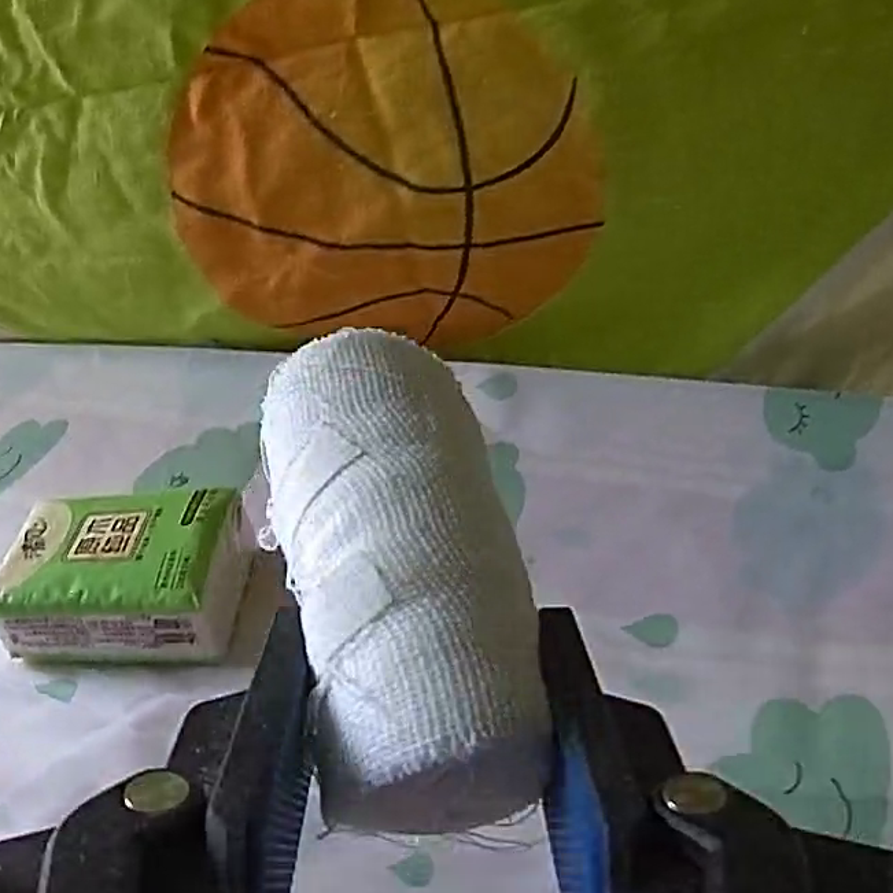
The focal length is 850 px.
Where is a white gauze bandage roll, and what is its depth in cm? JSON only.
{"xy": [388, 520], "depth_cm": 11.0}
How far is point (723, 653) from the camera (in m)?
0.19
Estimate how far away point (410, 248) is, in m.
0.28
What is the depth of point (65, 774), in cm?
18.5
